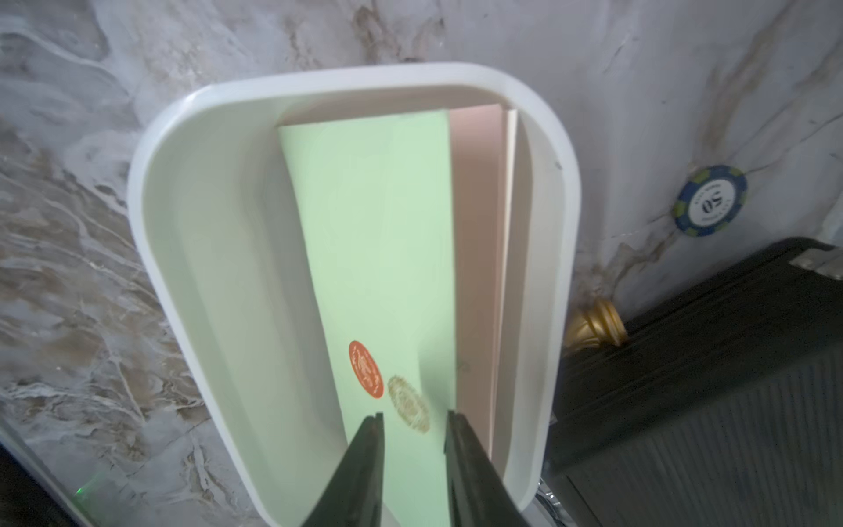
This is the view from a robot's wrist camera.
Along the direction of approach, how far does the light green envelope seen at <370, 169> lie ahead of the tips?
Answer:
4.2 centimetres.
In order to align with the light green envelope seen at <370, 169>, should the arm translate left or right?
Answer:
Left.
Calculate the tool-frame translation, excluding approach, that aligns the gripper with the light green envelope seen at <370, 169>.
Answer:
1.7 centimetres left and 6.9 centimetres up.
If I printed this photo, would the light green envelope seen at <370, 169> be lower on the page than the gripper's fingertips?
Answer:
No.
